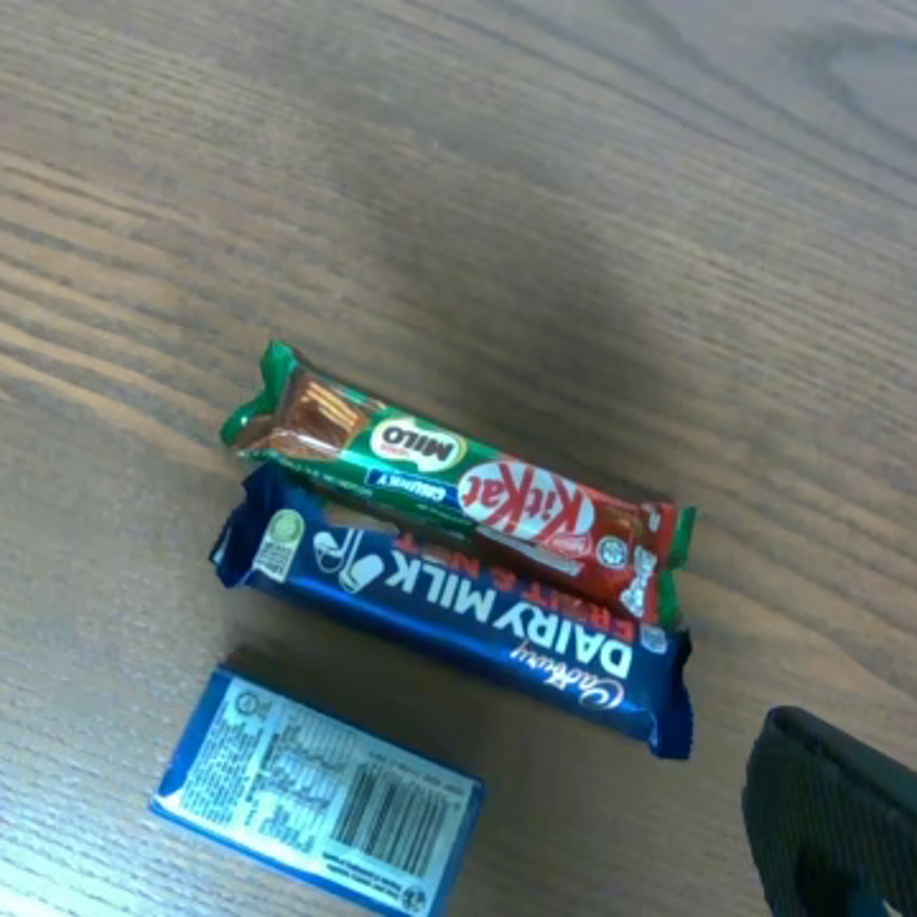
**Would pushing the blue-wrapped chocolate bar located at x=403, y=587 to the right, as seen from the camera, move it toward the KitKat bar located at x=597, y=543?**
yes

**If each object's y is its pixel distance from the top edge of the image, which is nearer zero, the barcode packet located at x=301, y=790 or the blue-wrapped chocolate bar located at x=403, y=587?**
the blue-wrapped chocolate bar

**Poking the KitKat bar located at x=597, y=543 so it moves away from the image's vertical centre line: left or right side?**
left

